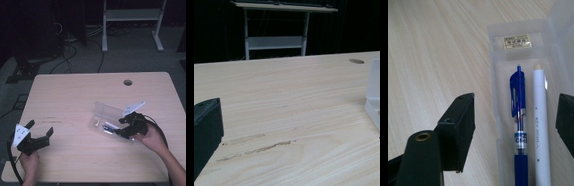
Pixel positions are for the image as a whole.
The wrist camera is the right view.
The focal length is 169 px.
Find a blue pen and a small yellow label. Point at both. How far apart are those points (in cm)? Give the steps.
Blue pen: at (519, 112), depth ≈ 16.3 cm
Small yellow label: at (516, 42), depth ≈ 21.3 cm
Difference in the image plane ≈ 8.4 cm
Depth difference = 21.3 − 16.3 = 5.0 cm
Distance = √(difference in the image plane² + depth difference²) = √(8.4² + 5.0²) = 9.8 cm
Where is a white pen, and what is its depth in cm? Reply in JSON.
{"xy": [541, 116], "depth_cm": 15.9}
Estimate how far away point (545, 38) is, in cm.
21.4
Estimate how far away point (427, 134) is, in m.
0.068
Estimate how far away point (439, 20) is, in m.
0.241
